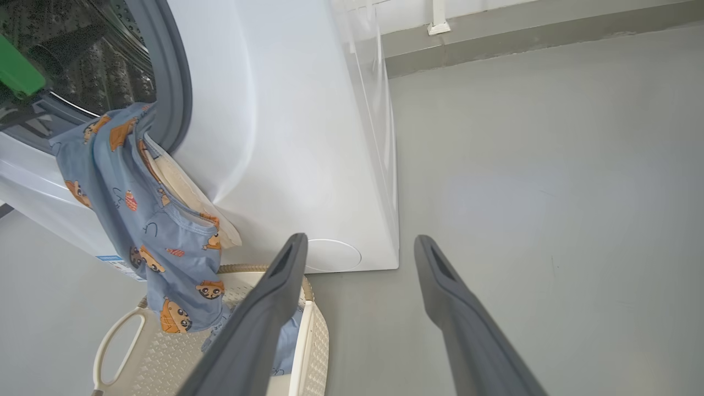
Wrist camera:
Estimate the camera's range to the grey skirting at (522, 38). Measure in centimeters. 77.3 cm
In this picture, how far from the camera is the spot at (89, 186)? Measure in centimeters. 30.9 cm
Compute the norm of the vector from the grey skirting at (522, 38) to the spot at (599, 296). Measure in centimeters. 74.9 cm
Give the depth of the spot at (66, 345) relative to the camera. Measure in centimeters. 53.5 cm
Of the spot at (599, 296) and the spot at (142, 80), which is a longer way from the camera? The spot at (142, 80)
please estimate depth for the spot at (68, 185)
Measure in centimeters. 31.9 cm
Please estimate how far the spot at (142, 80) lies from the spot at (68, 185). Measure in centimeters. 29.2 cm
